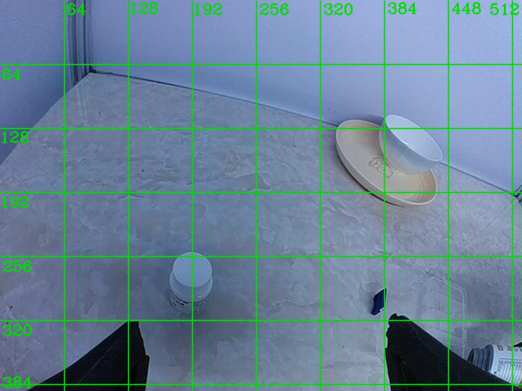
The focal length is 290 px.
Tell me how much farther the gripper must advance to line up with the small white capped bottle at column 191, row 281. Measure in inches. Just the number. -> 3.3
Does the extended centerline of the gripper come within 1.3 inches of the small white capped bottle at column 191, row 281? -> no
